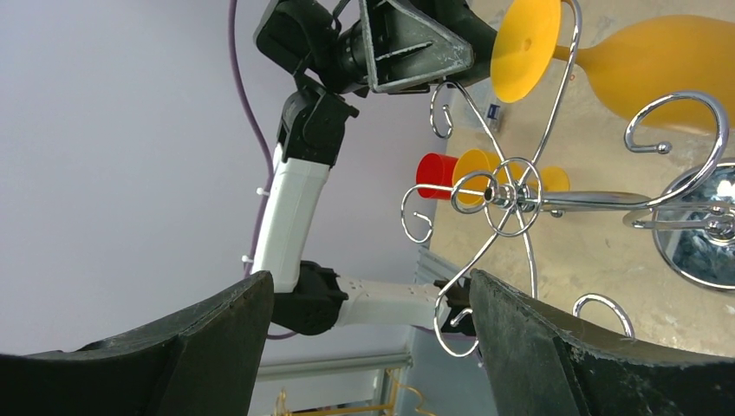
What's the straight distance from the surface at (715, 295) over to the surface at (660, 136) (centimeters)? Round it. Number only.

20

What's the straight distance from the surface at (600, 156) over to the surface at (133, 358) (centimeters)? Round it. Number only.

62

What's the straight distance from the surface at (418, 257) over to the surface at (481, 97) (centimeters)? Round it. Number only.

42

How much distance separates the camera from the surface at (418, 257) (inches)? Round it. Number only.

38

